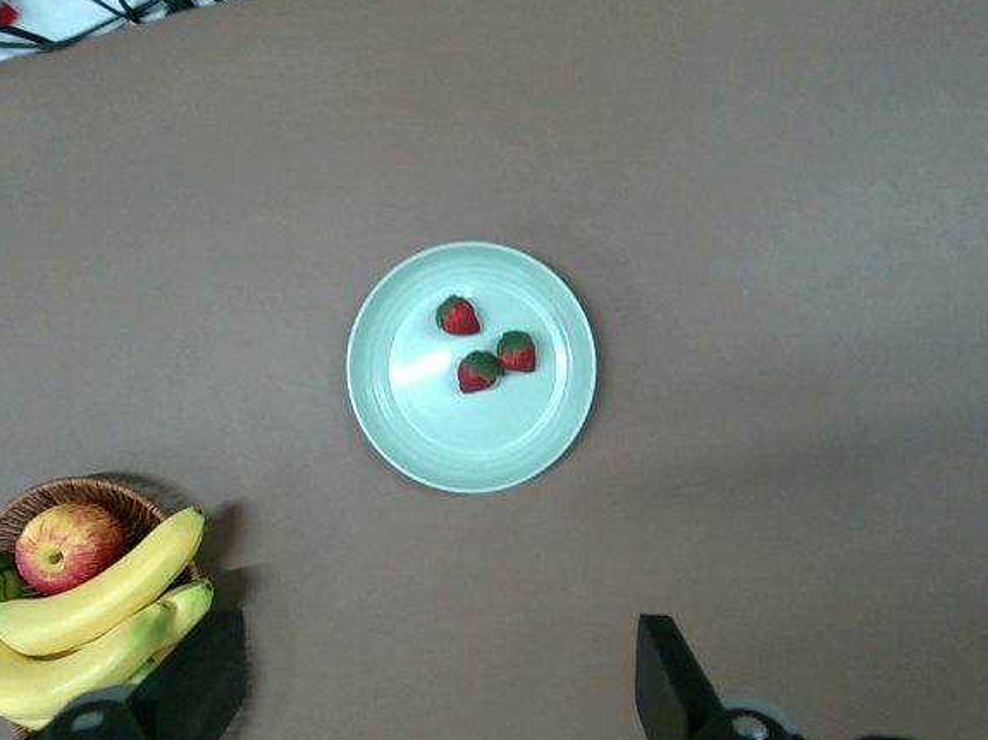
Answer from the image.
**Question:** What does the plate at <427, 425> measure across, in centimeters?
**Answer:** 20.0 centimeters.

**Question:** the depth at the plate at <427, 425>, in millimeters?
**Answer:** 553 millimeters.

